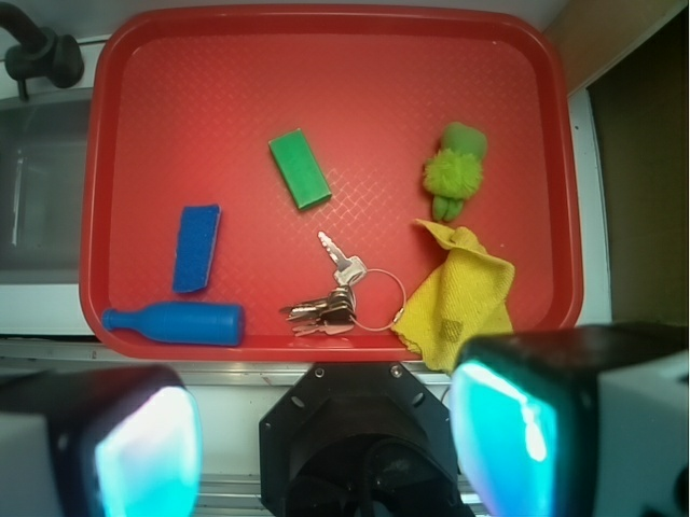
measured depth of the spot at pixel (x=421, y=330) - 27 centimetres.
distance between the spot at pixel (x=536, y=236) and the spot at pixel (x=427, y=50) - 19 centimetres.
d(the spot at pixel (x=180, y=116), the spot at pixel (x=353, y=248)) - 19 centimetres.
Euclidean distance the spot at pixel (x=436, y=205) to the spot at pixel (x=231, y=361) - 20 centimetres.
